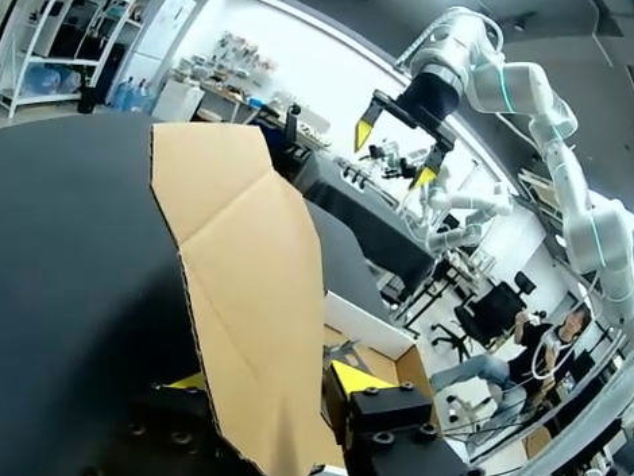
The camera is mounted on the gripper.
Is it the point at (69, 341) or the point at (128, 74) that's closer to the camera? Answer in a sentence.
Between the point at (69, 341) and the point at (128, 74), the lens is nearest to the point at (69, 341).
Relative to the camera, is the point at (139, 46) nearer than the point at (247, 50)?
Yes.
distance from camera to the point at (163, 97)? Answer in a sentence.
The camera depth at the point at (163, 97) is 3.11 m.
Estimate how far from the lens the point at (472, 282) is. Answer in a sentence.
The point at (472, 282) lies at roughly 2.15 m from the camera.
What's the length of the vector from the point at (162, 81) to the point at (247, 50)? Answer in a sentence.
The point at (162, 81) and the point at (247, 50) sit about 1.54 m from each other.
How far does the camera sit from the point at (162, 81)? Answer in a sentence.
From the viewpoint of this photo, the point at (162, 81) is 3.41 m away.
